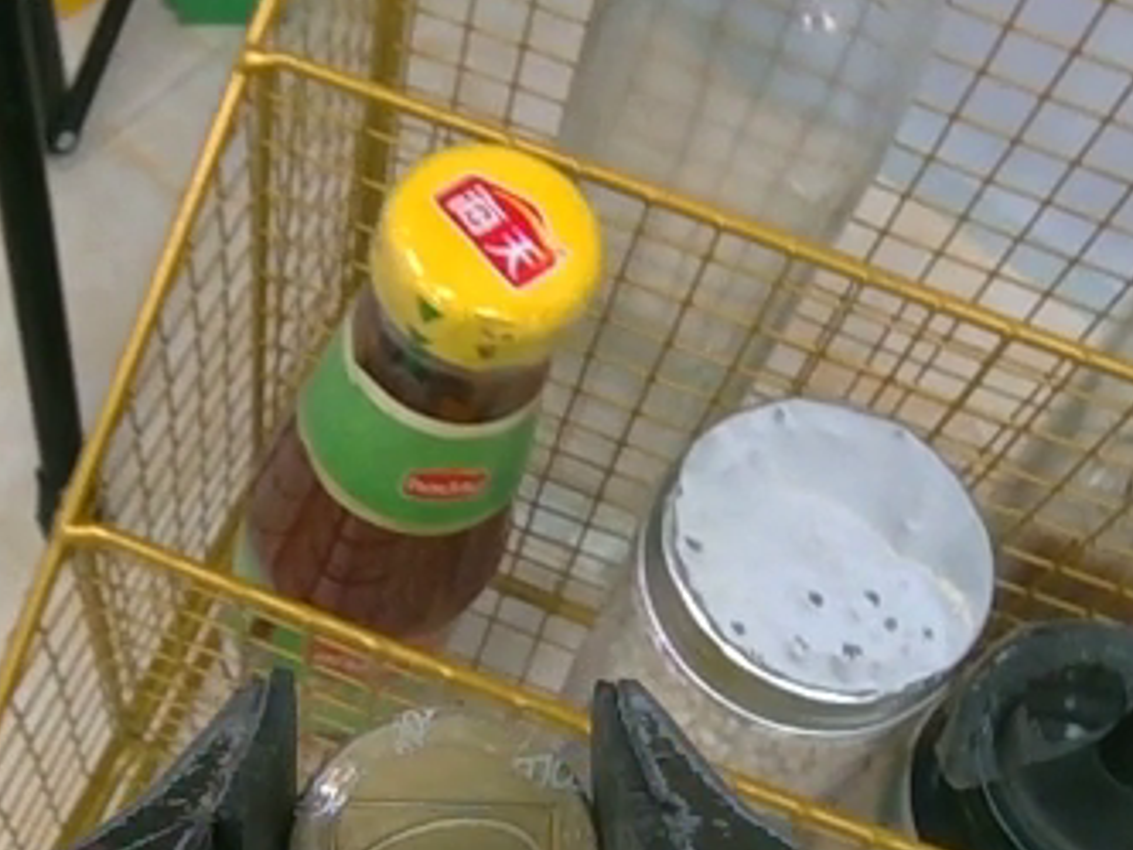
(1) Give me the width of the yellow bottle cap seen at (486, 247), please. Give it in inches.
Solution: 1.3 inches
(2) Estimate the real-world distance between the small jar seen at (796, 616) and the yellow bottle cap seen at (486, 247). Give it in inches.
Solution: 3.1 inches
